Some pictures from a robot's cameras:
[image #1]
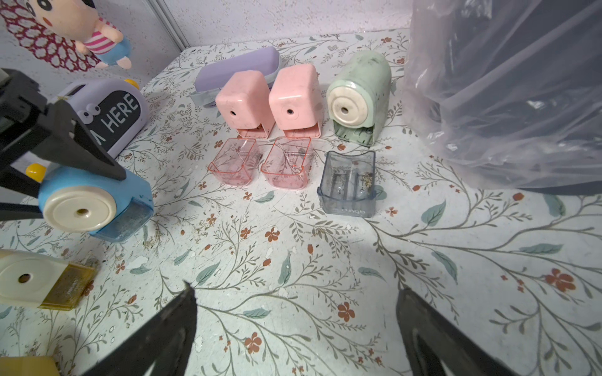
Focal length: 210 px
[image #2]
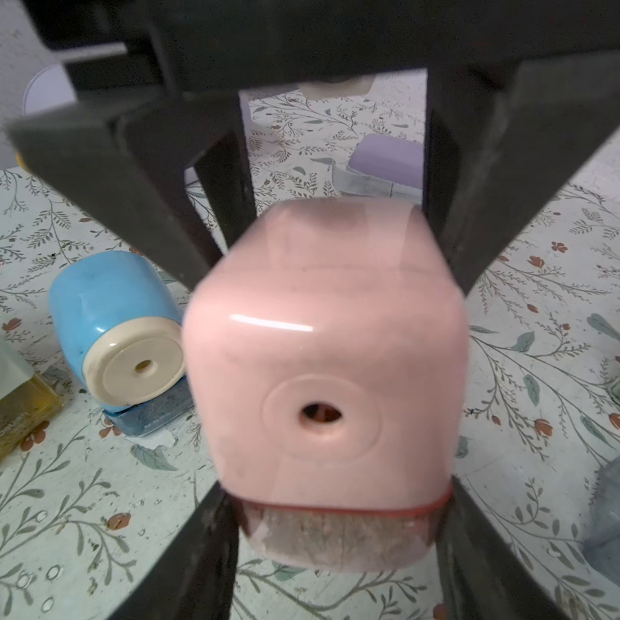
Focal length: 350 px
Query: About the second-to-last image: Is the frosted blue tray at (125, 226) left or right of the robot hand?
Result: Left.
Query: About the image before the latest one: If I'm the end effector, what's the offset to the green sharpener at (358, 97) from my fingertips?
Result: Right by 5.9 cm, up by 6.6 cm and forward by 16.5 cm.
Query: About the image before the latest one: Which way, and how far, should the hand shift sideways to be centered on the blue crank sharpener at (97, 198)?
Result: Left by 18.9 cm.
